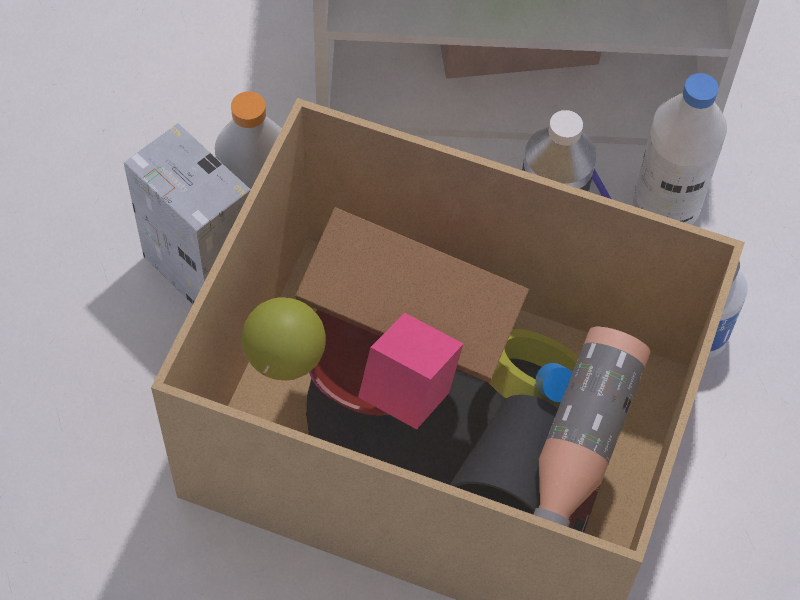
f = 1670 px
Prompt: What is the distance between the camera and the block at x=410, y=370?
Response: approx. 1.31 meters

Prompt: Depth-wise, which is further back, the point at x=709, y=21 or the bottle at x=589, y=421?
Response: the point at x=709, y=21

Prompt: So how far away from us is the cylinder at x=553, y=381 in this picture?
Response: approx. 1.42 meters

Prompt: At what distance from the camera does the point at x=633, y=160 appear?
Response: approx. 1.68 meters

Prompt: Give me the depth of the point at x=332, y=405.
Response: approx. 1.52 meters

Prompt: Which is the far one, the point at x=494, y=585 or the point at x=557, y=66?
Response: the point at x=557, y=66

